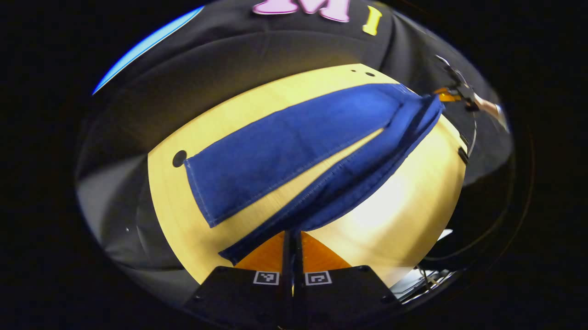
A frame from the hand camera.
**camera to the wooden table near 404,215 distance pls**
215 mm

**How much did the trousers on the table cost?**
The photo can't tell me that.

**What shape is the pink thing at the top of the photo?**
It is shaped like the letter M.

**Between the wooden table near 404,215 and pixel 223,108, what's the distance?**
562 mm

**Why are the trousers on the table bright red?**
The trousers aren't red; they are blue.

